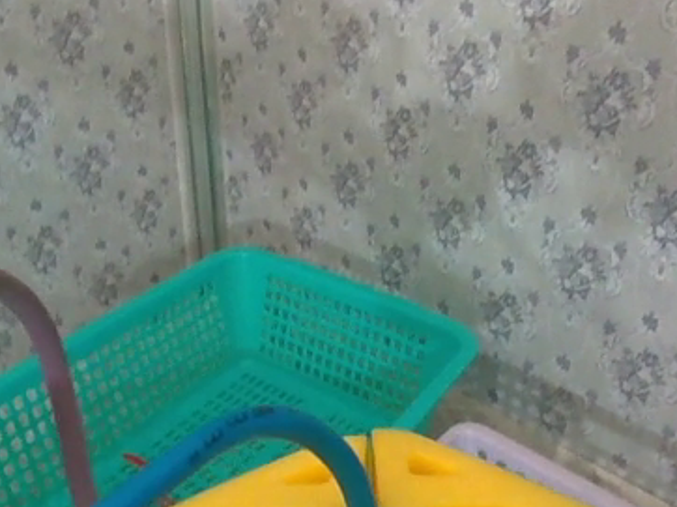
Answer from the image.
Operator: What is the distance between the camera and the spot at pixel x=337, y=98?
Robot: From where the picture was taken, the spot at pixel x=337, y=98 is about 64.5 centimeters away.
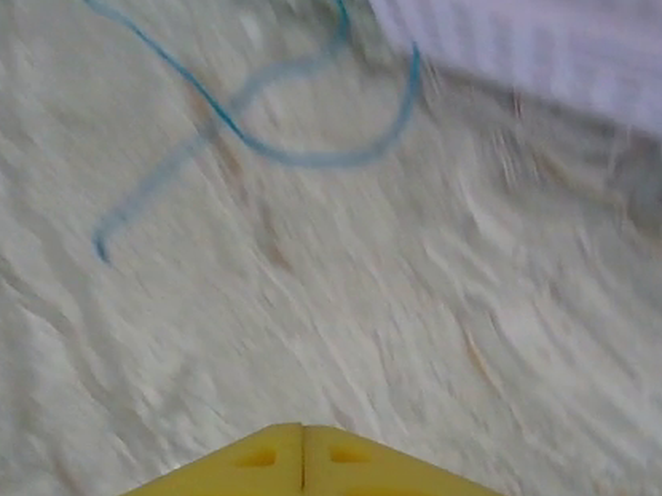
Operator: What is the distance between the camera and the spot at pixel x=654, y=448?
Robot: From where the picture was taken, the spot at pixel x=654, y=448 is about 21.9 centimeters away.
